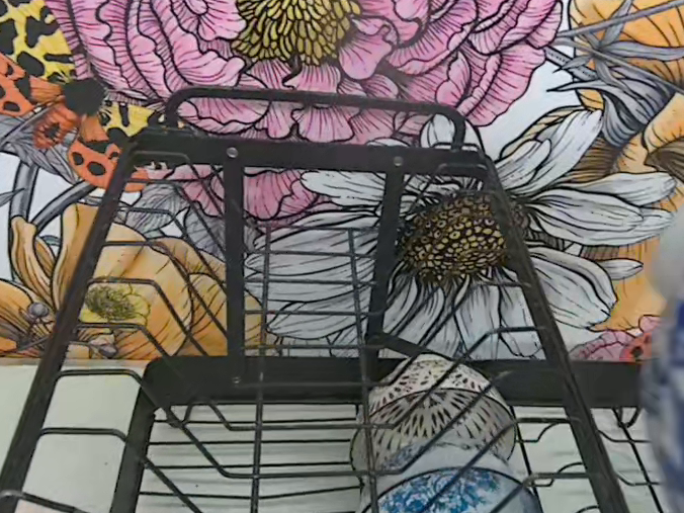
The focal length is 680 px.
In the actual world, the spot at pixel (232, 305) is how far from the spot at pixel (553, 242), in meters?
Answer:
0.262 m
Depth of the spot at pixel (317, 434) from the viewer, in meters?
Answer:
0.526 m
how far away is the spot at pixel (353, 18) from the spot at pixel (196, 332)
[meters]
Answer:
0.291 m
Need the farther of the spot at pixel (483, 491) and the spot at pixel (553, 242) from the camera.
Answer:
the spot at pixel (553, 242)
What's the distance to the spot at pixel (232, 305) from the camera position, in meters?
Answer:
0.466 m
Depth check: which is nearer the camera, the spot at pixel (353, 18) or the spot at pixel (17, 269)?
Answer:
the spot at pixel (353, 18)
Along the viewing direction, how far away is the spot at pixel (196, 332), in meters?
Answer:
0.597 m
The spot at pixel (483, 491) and the spot at pixel (17, 269): distance, in meters?
Answer:
0.377 m
